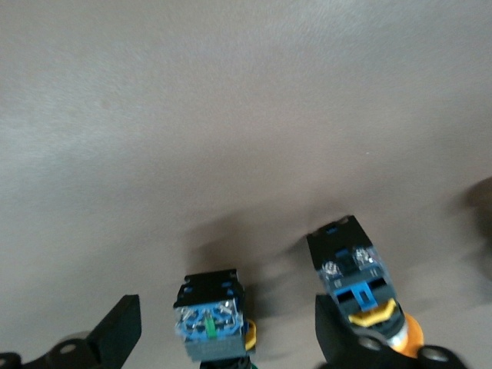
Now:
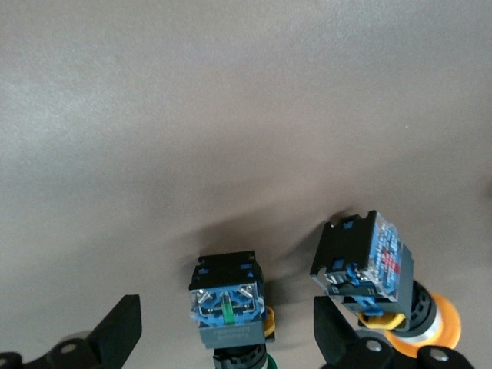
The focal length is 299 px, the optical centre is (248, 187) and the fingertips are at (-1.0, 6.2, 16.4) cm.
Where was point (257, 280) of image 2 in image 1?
[236, 297]
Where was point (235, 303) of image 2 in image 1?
[217, 319]
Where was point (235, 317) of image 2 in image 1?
[217, 332]
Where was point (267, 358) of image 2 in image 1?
[251, 368]
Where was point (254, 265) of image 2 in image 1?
[234, 283]
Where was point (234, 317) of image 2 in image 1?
[216, 332]
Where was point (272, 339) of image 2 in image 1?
[253, 351]
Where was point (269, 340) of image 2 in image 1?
[250, 352]
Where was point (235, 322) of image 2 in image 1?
[217, 337]
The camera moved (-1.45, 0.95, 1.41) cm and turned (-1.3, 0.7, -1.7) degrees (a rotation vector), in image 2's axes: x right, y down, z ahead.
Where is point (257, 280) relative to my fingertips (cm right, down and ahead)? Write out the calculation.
Same point in image 1: (236, 297)
Lens distortion: small
With the camera's turn undone = (236, 297) rotated by (1.3, -0.7, 1.7) degrees = (229, 289)
Disparity in x = 229 - 257 = -28 px
Pixels from centre = 229 - 248 = -19 px
Depth = (focal length * move right - pixels from centre * move ahead) / disparity = (299 * (-1.45) - (-19) * 1.41) / (-28) = (-433.55 - (-26.79)) / (-28) = -406.76 / (-28) = 14.5 cm
Right of the camera = (x - centre x) * depth / focal length = (257 - 248) * 14.5 / 299 = 0.4 cm
Down from the camera = (y - centre y) * depth / focal length = (280 - 187) * 14.5 / 299 = 4.5 cm
Offset = (right, down, depth) - fingertips = (0.4, 4.5, 14.5) - (-1.0, 6.2, 16.4) = (1.4, -1.7, -1.9) cm
Between the fingers? no
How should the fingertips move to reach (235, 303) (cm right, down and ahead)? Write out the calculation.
Same point in image 1: (217, 319)
Lens distortion: small
With the camera's turn undone = (217, 319) rotated by (1.3, -0.7, 1.7) degrees = (210, 310)
Disparity in x = 210 - 235 = -25 px
Pixels from centre = 210 - 248 = -38 px
Depth = (focal length * move right - pixels from centre * move ahead) / disparity = (299 * (-1.45) - (-38) * 1.41) / (-25) = (-433.55 - (-53.58)) / (-25) = -379.97 / (-25) = 15.2 cm
Right of the camera = (x - centre x) * depth / focal length = (235 - 248) * 15.2 / 299 = -0.7 cm
Down from the camera = (y - centre y) * depth / focal length = (303 - 187) * 15.2 / 299 = 5.9 cm
Offset = (right, down, depth) - fingertips = (-0.7, 5.9, 15.2) - (-1.0, 6.2, 16.4) = (0.3, -0.3, -1.2) cm
Between the fingers? yes
